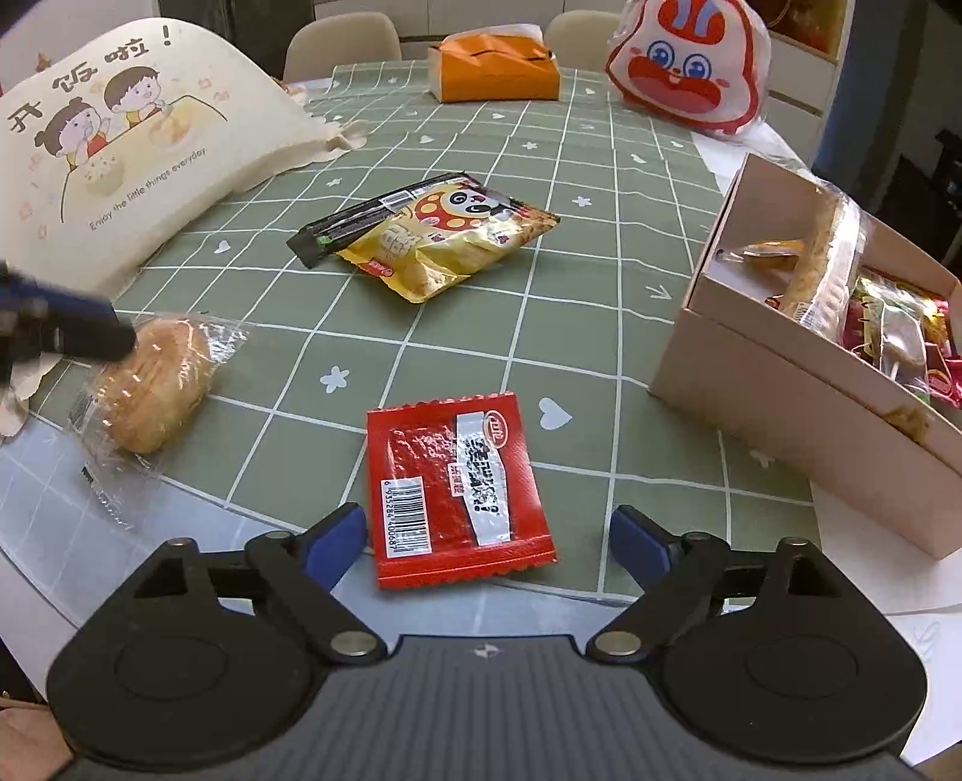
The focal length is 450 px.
need width of the red sachet at column 456, row 505
(in m) -> 0.061 meters.
Between the orange box at column 499, row 63 and the bun at column 148, row 394, which is nearer the lens? -> The bun.
